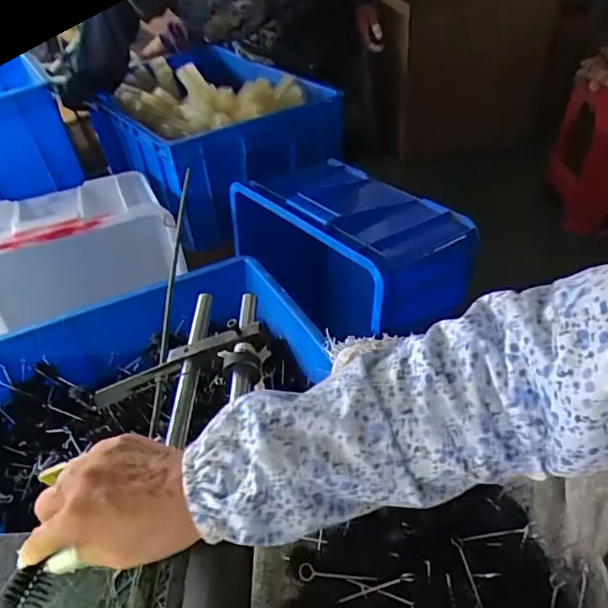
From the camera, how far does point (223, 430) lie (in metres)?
0.318

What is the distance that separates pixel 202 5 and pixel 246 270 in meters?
0.587

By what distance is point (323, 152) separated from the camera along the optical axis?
1080 mm

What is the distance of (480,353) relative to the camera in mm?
298

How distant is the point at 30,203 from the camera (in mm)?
1046

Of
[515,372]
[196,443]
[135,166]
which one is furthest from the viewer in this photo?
[135,166]

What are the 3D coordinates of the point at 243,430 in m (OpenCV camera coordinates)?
(-0.036, 0.074, 0.313)

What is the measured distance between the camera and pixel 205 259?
3.591 feet

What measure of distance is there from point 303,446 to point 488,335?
4.85 inches

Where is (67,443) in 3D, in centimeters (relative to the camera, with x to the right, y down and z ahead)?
(-32.5, 19.2, 73.4)

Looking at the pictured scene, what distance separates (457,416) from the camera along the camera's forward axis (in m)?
0.298

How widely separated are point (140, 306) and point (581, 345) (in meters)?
0.774

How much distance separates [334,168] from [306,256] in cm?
19.2

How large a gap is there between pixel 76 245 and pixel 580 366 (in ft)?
2.821

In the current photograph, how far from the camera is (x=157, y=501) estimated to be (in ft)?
1.004

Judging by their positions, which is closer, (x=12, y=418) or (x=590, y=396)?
(x=590, y=396)

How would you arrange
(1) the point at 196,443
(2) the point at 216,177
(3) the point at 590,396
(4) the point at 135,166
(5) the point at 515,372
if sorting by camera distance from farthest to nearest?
(4) the point at 135,166 > (2) the point at 216,177 > (1) the point at 196,443 > (5) the point at 515,372 > (3) the point at 590,396

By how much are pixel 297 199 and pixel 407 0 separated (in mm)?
1133

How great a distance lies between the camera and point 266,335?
962 mm

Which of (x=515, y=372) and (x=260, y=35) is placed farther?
(x=260, y=35)

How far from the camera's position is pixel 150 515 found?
303mm

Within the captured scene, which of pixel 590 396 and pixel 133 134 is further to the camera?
pixel 133 134

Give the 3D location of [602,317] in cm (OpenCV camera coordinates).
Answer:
(13.9, 0.6, 24.7)
